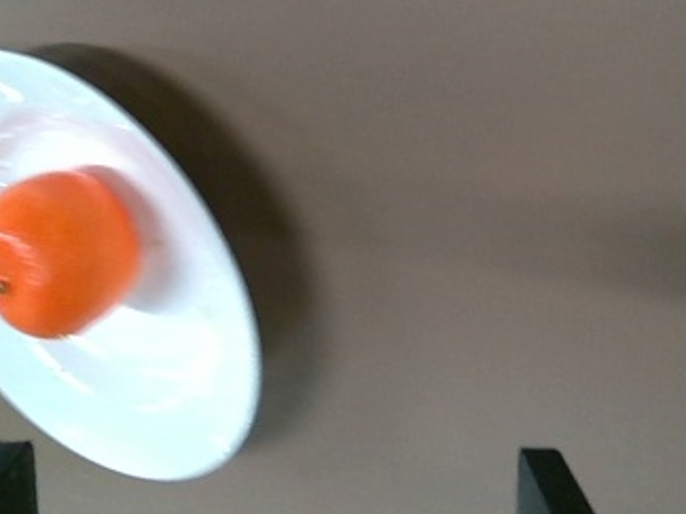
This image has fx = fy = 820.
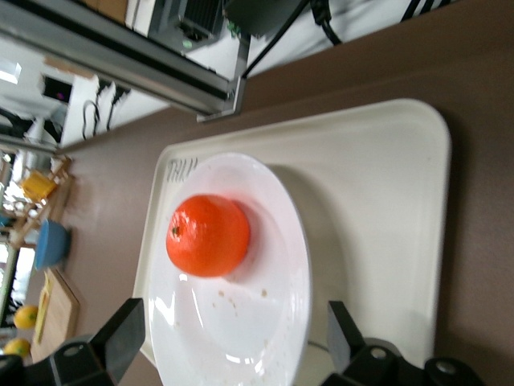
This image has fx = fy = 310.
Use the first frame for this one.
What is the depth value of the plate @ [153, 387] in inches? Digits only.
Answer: 16.0
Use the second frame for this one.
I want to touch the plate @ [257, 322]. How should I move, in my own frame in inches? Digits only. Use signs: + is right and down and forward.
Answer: [0.4, 2.3, 3.6]
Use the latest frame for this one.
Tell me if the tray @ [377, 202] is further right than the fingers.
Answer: yes
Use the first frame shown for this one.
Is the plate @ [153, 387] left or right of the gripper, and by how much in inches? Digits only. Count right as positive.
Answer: -3.1
